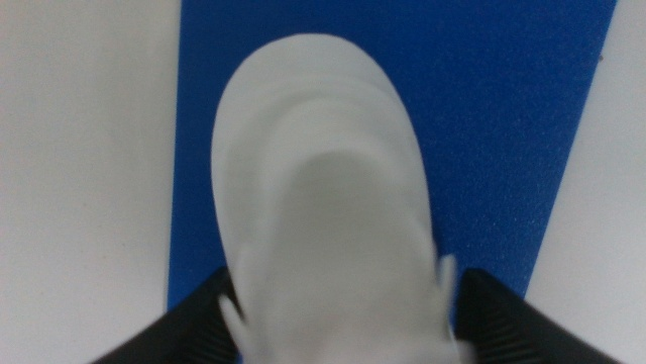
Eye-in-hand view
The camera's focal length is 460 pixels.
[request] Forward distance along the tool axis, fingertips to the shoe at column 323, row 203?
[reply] 13 millimeters
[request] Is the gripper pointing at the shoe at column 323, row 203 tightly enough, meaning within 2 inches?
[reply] yes
